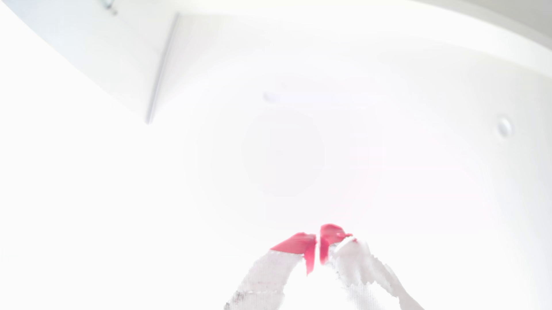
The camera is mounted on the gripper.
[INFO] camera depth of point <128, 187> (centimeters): 33
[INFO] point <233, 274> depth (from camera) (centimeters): 31
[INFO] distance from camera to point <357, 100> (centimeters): 33
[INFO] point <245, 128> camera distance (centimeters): 33
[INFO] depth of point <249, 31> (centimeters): 34
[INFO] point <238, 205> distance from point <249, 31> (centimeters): 18
